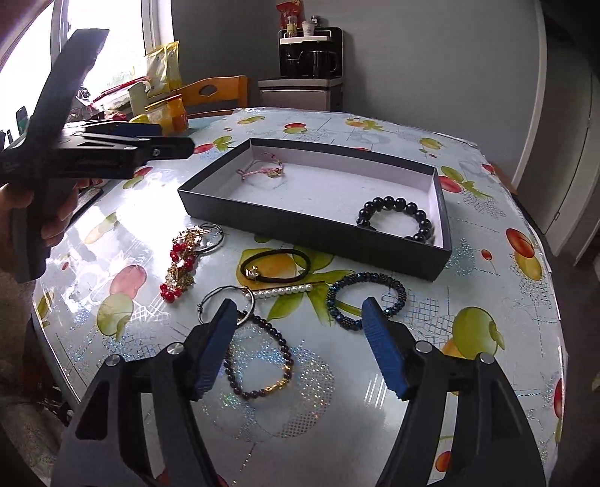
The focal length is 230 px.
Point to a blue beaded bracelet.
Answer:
(330, 304)

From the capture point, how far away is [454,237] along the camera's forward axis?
0.23 metres

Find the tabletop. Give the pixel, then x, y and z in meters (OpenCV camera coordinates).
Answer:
(375, 412), at (0.051, 0.109, 0.116)

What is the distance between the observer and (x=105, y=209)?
31.3 cm

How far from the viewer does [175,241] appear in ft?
0.76

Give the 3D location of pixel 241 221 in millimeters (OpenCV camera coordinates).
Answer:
(-58, -26, 236)

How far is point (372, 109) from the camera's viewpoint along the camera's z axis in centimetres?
119.6

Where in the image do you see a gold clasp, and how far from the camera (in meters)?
(275, 387), 0.128 meters

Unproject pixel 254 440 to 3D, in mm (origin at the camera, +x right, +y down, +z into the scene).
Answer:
(-27, 124, 106)

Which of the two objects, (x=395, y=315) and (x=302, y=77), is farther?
(x=302, y=77)

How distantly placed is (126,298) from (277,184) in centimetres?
23.4

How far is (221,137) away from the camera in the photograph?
1.625 ft

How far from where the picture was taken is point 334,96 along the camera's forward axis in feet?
3.39

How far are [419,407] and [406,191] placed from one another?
0.29 meters

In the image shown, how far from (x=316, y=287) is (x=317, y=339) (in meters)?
0.05

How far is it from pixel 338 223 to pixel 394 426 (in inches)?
6.31

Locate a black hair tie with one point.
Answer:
(276, 264)

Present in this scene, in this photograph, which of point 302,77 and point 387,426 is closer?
point 387,426

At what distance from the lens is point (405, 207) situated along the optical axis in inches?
9.80

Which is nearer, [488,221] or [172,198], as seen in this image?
[488,221]

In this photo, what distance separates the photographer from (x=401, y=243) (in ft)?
0.56

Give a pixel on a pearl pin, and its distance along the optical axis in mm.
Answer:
(283, 291), 185 mm
